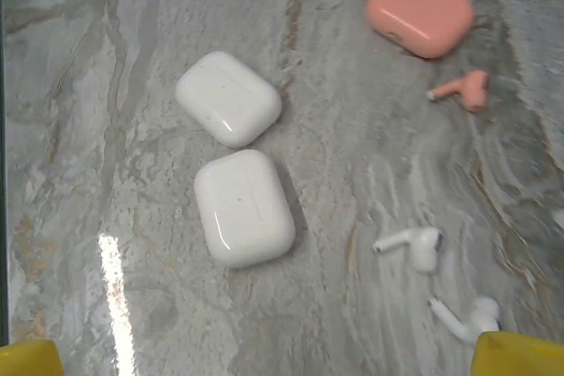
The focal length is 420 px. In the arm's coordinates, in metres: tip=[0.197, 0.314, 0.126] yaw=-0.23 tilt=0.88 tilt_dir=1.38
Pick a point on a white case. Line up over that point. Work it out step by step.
White case: pixel (219, 91)
Going straight down, the gripper lands at: (278, 369)
Offset right in the image ≈ -0.030 m
Offset up in the image ≈ 0.143 m
Image right, in the arm's axes = (cos(yaw), sin(yaw)) = (cos(-0.23), sin(-0.23)) = (0.974, -0.228)
Image up, in the arm's axes = (-sin(yaw), cos(yaw)) = (0.228, 0.974)
Move = offset right × image right + offset up × image up = -0.030 × (0.974, -0.228) + 0.143 × (0.228, 0.974) = (0.003, 0.146) m
Goal = tip + move = (0.197, 0.314) + (0.003, 0.146) = (0.200, 0.460) m
Length of the move = √(0.003² + 0.146²) = 0.146 m
Already lined up (within 0.02 m)? 0.146 ≥ 0.02, so no
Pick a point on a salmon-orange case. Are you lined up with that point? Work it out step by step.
Salmon-orange case: pixel (417, 13)
Going straight down, the gripper lands at: (278, 369)
Offset right in the image ≈ 0.085 m
Offset up in the image ≈ 0.190 m
Image right, in the arm's axes = (cos(yaw), sin(yaw)) = (cos(-0.23), sin(-0.23)) = (0.974, -0.228)
Image up, in the arm's axes = (-sin(yaw), cos(yaw)) = (0.228, 0.974)
Move = offset right × image right + offset up × image up = 0.085 × (0.974, -0.228) + 0.190 × (0.228, 0.974) = (0.126, 0.166) m
Goal = tip + move = (0.197, 0.314) + (0.126, 0.166) = (0.323, 0.480) m
Length of the move = √(0.126² + 0.166²) = 0.208 m
Lined up (within 0.02 m)? 0.208 ≥ 0.02, so no
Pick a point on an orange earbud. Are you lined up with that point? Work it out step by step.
Orange earbud: pixel (470, 86)
Going straight down, the gripper lands at: (278, 369)
Offset right in the image ≈ 0.109 m
Offset up in the image ≈ 0.144 m
Image right, in the arm's axes = (cos(yaw), sin(yaw)) = (cos(-0.23), sin(-0.23)) = (0.974, -0.228)
Image up, in the arm's axes = (-sin(yaw), cos(yaw)) = (0.228, 0.974)
Move = offset right × image right + offset up × image up = 0.109 × (0.974, -0.228) + 0.144 × (0.228, 0.974) = (0.139, 0.115) m
Goal = tip + move = (0.197, 0.314) + (0.139, 0.115) = (0.336, 0.429) m
Length of the move = √(0.139² + 0.115²) = 0.180 m
Lined up (within 0.02 m)? 0.180 ≥ 0.02, so no
